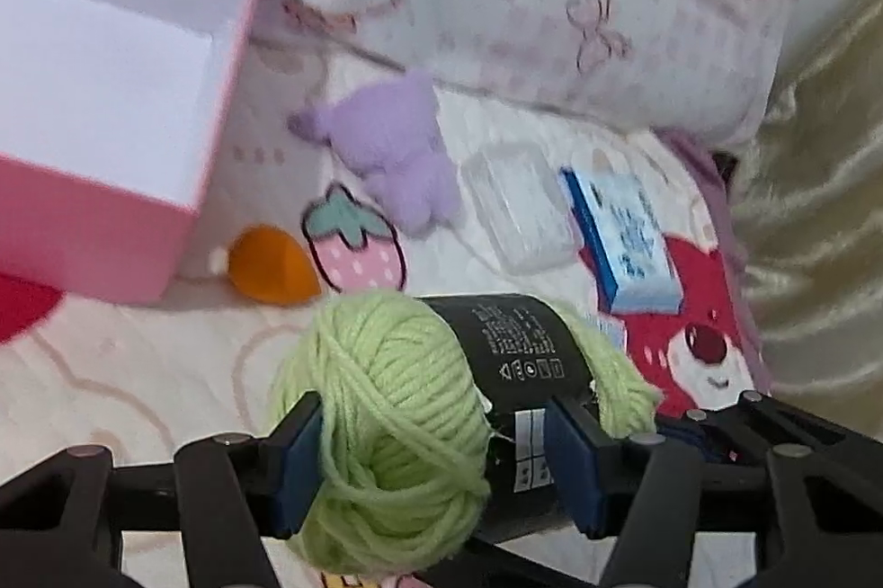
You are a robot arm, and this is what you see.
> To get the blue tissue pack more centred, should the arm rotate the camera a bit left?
no
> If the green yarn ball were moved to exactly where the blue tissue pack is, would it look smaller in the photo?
yes
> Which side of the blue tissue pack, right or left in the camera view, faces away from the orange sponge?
right
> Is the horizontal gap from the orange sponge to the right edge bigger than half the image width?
yes
